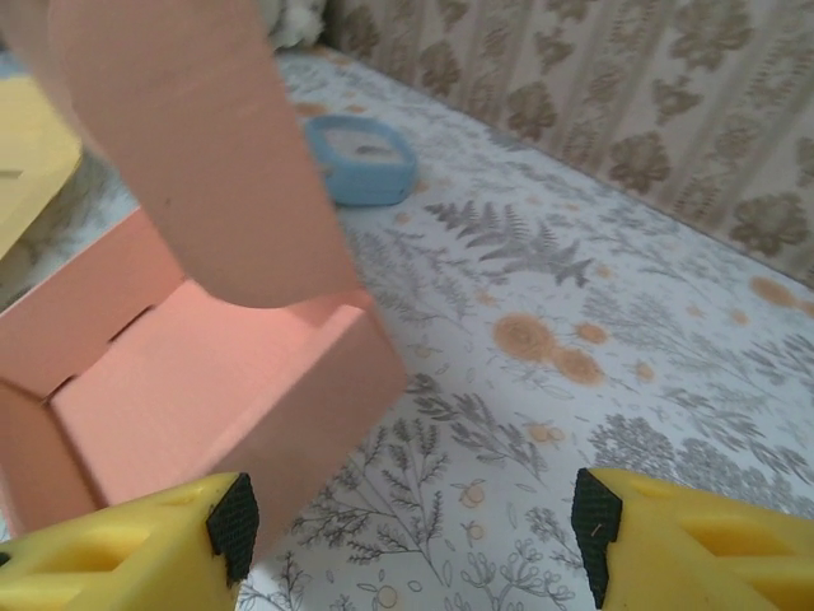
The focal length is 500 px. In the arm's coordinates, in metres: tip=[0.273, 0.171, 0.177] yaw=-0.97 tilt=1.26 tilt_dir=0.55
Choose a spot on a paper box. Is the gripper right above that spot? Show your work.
Paper box: at (145, 385)
Spot straight below the gripper: below the image
Gap right in the image ~ -0.101 m
Gap up in the image ~ 0.089 m
Image right, in the arm's axes = (cos(yaw), sin(yaw)) = (cos(-0.97), sin(-0.97)) = (0.565, -0.825)
Image up, in the arm's axes = (-sin(yaw), cos(yaw)) = (0.825, 0.565)
Move = gap right * image right + gap up * image up = -0.101 * (0.565, -0.825) + 0.089 * (0.825, 0.565) = (0.016, 0.134) m
Goal = tip + move = (0.273, 0.171) + (0.016, 0.134) = (0.289, 0.305) m
Length of the move = sqrt(0.016**2 + 0.134**2) = 0.135 m
Lined up (within 0.02 m)? 0.135 >= 0.02, so no
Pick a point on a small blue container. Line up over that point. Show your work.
Small blue container: at (369, 164)
Spot straight below the gripper: below the image
Gap right in the image ~ -0.016 m
Gap up in the image ~ 0.330 m
Image right, in the arm's axes = (cos(yaw), sin(yaw)) = (cos(-0.97), sin(-0.97)) = (0.565, -0.825)
Image up, in the arm's axes = (-sin(yaw), cos(yaw)) = (0.825, 0.565)
Move = gap right * image right + gap up * image up = -0.016 * (0.565, -0.825) + 0.330 * (0.825, 0.565) = (0.263, 0.200) m
Goal = tip + move = (0.273, 0.171) + (0.263, 0.200) = (0.536, 0.371) m
Length of the move = sqrt(0.263**2 + 0.200**2) = 0.330 m
Already lined up (within 0.02 m)? 0.330 >= 0.02, so no
